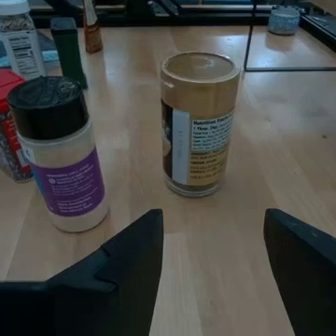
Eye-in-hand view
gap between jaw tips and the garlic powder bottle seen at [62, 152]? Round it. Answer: 12 centimetres
